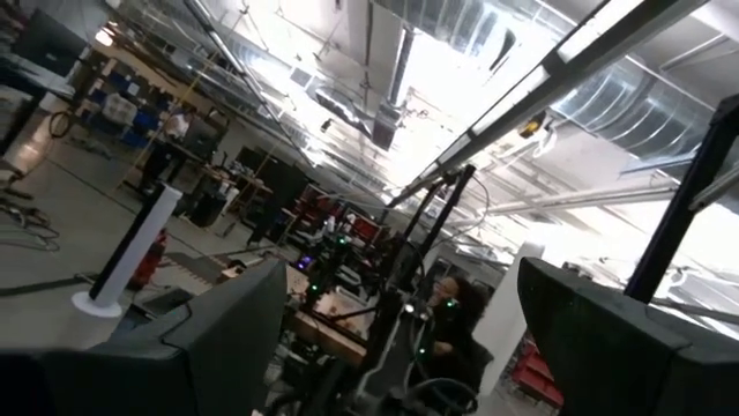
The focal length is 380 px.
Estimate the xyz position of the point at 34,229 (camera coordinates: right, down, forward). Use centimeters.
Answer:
(-266.8, 14.2, 292.2)

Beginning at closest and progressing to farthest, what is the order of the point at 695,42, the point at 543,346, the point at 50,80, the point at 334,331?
the point at 543,346
the point at 334,331
the point at 695,42
the point at 50,80

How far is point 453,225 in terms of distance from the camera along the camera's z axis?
537.0 cm

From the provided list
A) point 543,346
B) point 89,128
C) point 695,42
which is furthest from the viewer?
point 89,128

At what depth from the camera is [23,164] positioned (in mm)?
3844

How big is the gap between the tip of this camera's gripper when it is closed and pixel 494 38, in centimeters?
251.0

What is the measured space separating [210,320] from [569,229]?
5.509m

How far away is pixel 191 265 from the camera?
4.027m

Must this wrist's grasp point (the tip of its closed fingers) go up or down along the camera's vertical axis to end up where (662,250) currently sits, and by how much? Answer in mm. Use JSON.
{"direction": "down", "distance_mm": 53}

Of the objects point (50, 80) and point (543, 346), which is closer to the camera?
point (543, 346)

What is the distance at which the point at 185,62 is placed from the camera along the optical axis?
551.7 centimetres

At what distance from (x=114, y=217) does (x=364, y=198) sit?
10.050 feet

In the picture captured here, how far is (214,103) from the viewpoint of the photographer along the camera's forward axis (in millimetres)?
5682

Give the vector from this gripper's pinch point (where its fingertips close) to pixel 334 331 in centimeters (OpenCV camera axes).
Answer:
(-18.7, 54.2, 164.5)

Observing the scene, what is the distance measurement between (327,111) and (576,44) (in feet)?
14.222

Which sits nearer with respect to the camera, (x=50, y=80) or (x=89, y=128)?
(x=50, y=80)

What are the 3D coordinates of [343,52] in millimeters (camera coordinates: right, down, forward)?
(-349, -1938, 4561)

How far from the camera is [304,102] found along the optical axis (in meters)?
5.549

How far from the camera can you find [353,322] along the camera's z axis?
6.581 ft

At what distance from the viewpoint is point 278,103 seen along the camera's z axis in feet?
18.532

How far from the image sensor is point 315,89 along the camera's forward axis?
5135 millimetres

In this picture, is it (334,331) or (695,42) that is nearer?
(334,331)

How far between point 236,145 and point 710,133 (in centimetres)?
572.8

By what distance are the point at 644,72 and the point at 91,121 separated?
633.8 centimetres

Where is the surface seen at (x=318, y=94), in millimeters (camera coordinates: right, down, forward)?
(-742, -1610, 5143)

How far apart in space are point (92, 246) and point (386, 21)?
332.7 cm

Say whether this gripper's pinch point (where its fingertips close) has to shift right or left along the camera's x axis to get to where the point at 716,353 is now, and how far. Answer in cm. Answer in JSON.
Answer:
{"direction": "right", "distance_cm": 4.2}
